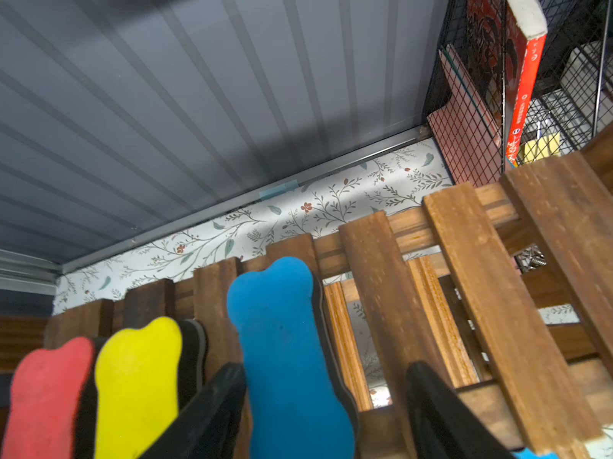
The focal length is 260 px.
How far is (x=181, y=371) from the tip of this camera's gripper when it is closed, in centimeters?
5.6

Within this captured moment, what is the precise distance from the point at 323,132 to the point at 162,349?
0.379 m

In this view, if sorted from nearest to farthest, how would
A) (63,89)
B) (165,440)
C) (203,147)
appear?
(165,440), (63,89), (203,147)

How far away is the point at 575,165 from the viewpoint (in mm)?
111

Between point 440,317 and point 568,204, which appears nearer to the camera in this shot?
point 568,204

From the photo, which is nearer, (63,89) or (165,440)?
(165,440)

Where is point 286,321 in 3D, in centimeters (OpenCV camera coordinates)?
(-0.7, 3.3, 9.8)

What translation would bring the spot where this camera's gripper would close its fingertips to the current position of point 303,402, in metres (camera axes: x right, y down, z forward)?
(-0.007, 0.003, -0.009)

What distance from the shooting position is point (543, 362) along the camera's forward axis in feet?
0.300

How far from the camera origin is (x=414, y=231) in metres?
0.124

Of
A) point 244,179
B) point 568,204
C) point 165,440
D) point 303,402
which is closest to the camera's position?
point 165,440

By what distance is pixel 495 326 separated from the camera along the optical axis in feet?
0.326

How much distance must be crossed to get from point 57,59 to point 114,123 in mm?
76

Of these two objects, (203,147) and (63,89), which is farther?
(203,147)

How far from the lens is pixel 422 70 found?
0.362 m

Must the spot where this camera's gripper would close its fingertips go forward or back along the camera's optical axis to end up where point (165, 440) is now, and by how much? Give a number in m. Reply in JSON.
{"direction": "back", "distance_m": 0.033}

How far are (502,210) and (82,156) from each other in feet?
1.532

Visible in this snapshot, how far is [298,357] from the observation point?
0.301ft

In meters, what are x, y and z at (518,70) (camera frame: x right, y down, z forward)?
(0.189, -0.133, 0.219)

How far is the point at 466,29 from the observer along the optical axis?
12.35 inches

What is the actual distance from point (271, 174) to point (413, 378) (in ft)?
1.424

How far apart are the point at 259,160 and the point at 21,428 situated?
38.3 cm

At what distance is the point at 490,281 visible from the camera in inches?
4.12

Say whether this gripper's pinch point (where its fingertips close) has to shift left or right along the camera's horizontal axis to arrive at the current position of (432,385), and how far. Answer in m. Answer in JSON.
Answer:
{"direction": "right", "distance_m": 0.033}

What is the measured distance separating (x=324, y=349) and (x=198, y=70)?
1.047ft

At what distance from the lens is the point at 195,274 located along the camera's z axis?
5.53 inches

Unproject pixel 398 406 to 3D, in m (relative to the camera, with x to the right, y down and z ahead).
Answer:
(0.036, 0.065, 0.099)
